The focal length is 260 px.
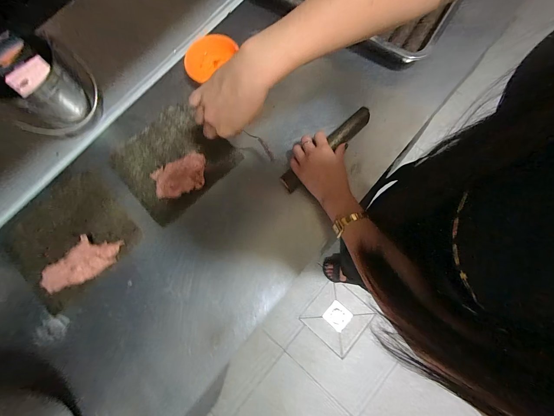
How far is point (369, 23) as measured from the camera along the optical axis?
0.247 meters

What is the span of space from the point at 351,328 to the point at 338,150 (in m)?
0.965

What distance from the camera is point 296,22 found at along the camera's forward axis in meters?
0.246

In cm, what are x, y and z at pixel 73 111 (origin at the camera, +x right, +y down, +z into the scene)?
(-38.6, -18.3, 48.8)

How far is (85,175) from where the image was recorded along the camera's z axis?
19.55 inches

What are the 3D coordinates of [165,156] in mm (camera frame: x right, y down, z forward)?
(-218, -101, 504)

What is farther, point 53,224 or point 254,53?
point 53,224

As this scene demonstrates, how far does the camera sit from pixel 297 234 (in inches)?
19.13

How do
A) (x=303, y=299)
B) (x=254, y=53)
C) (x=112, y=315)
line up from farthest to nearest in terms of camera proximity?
(x=303, y=299)
(x=112, y=315)
(x=254, y=53)

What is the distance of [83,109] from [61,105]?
3.4 centimetres

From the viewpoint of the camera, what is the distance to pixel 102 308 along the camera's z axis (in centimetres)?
43.6

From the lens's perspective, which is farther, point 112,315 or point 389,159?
point 389,159

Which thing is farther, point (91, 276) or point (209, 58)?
point (209, 58)

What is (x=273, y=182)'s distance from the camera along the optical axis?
49.1cm

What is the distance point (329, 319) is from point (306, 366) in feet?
0.724

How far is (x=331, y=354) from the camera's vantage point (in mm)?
1120

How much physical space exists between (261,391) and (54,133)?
1178 millimetres

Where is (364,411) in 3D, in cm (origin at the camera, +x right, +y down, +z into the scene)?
(37.3, 86.0, 109.3)

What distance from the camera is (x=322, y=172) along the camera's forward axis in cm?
42.4

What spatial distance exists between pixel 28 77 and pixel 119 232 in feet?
1.037

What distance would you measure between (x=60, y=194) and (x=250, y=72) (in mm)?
457

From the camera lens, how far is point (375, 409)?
3.606ft

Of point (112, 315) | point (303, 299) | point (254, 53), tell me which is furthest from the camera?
point (303, 299)
